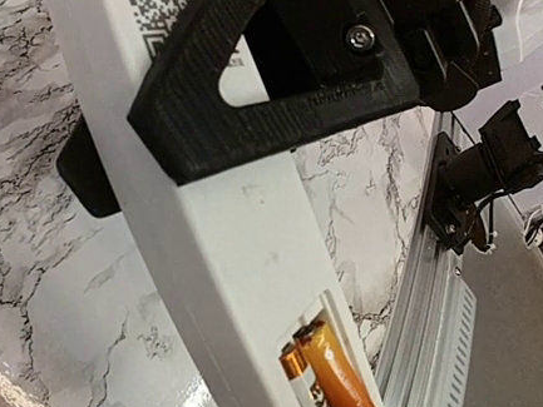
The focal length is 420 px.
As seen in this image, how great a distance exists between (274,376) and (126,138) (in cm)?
5.1

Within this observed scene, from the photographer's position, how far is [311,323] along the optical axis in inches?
3.53

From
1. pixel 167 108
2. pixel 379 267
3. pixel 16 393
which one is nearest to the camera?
pixel 167 108

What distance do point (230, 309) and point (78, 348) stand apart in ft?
0.455

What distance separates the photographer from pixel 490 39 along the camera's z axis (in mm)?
203

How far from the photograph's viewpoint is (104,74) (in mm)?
67

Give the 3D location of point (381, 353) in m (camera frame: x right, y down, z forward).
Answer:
(0.083, 0.113, 0.299)

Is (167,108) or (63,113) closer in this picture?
(167,108)

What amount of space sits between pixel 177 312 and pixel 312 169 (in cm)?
27.1

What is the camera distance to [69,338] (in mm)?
172

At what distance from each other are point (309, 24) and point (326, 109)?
0.029 meters

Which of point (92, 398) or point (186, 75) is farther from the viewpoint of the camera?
point (92, 398)

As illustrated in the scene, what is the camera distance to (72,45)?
6.9cm

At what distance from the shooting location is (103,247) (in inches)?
8.00

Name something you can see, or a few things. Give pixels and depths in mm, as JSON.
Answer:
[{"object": "remote control", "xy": [227, 248], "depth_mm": 73}]

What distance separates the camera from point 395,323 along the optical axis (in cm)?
32.4

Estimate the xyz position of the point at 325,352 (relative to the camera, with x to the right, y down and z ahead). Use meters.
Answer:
(0.012, 0.033, 0.089)

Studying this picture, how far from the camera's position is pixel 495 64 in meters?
0.220
